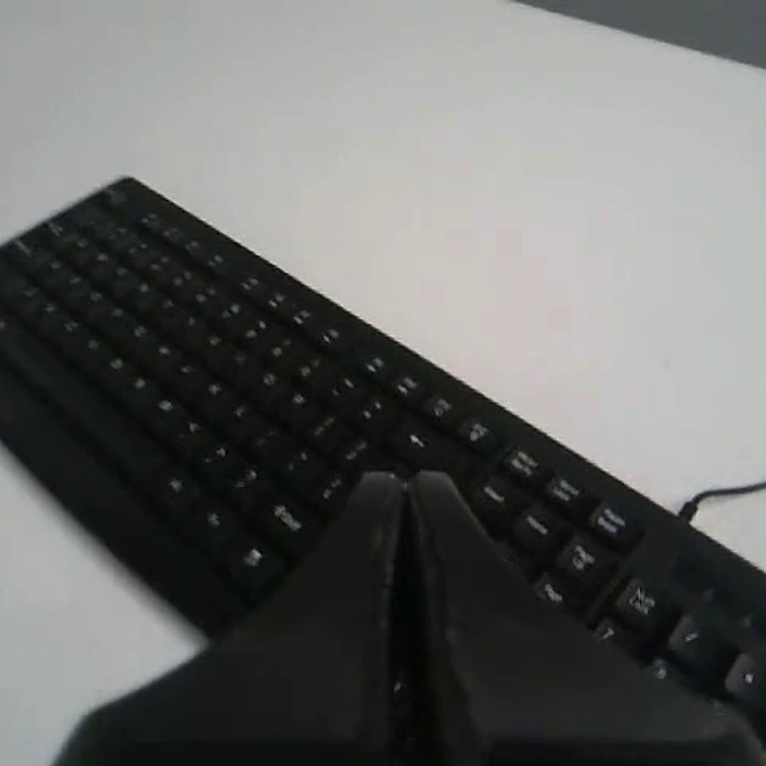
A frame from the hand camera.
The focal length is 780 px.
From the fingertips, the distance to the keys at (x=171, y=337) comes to 0.269 m.
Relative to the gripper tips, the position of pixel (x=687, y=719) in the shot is lower.
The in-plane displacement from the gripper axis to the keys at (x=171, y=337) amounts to 0.101 m left and 0.047 m down.
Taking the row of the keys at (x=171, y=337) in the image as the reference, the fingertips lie below it.
